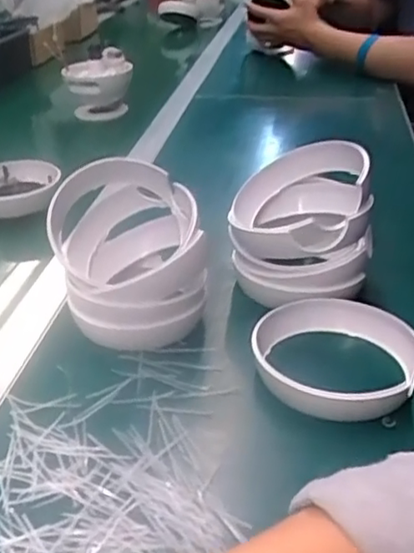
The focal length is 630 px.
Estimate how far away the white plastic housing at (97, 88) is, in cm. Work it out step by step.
Edge pixels: (107, 47), (107, 120)
Physical size ≈ 12.1 cm
Size in the image = 120 - 47 = 73 px
Depth = focal length * physical size / size in the image = 630 * 12.1 / 73 = 104.4 cm
